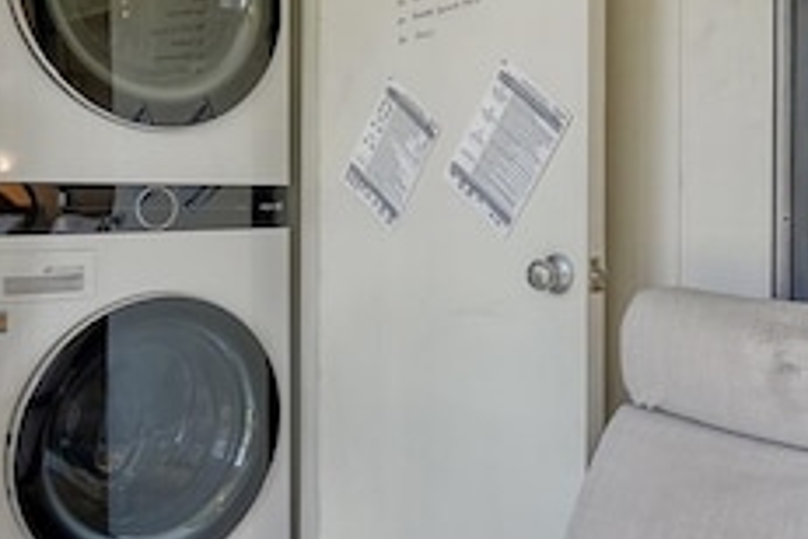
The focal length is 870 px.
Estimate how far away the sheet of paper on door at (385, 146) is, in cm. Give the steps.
Edges: (417, 102), (366, 205)
Real size ≈ 23.0 cm
Apparent size = √((417 - 366)² + (205 - 102)²) = 115 px
Distance from the camera = focal length × real size / apparent size = 870 × 23.0 / 115 = 174.0 cm
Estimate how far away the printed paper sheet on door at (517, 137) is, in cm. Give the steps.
Edges: (539, 86), (477, 208)
Real size ≈ 23.9 cm
Apparent size = √((539 - 477)² + (208 - 86)²) = 137 px
Distance from the camera = focal length × real size / apparent size = 870 × 23.9 / 137 = 151.8 cm
